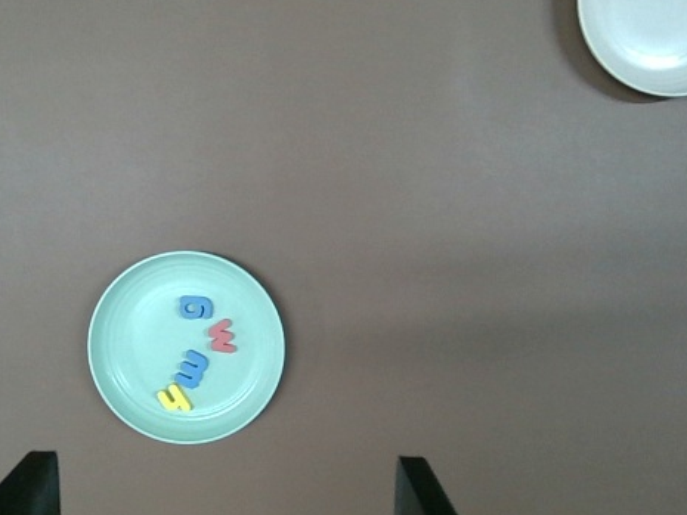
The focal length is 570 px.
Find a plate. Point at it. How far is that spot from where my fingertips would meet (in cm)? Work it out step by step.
Where the fingertips would meet: at (228, 485), depth ~ 16.4 cm
Plate: at (186, 344), depth ~ 59.8 cm
Ahead = object depth - fingertip depth = 59.8 - 16.4 = 43.4 cm
Right of the fingertips ~ -7.1 cm
Down from the fingertips ~ 1.7 cm
Straight-line distance = sqrt(ahead**2 + right**2 + down**2) = sqrt(43.4**2 + (-7.1)**2 + 1.7**2) = 44.0 cm
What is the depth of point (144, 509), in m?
0.62
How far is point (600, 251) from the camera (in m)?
0.60
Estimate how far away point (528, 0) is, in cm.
57.5
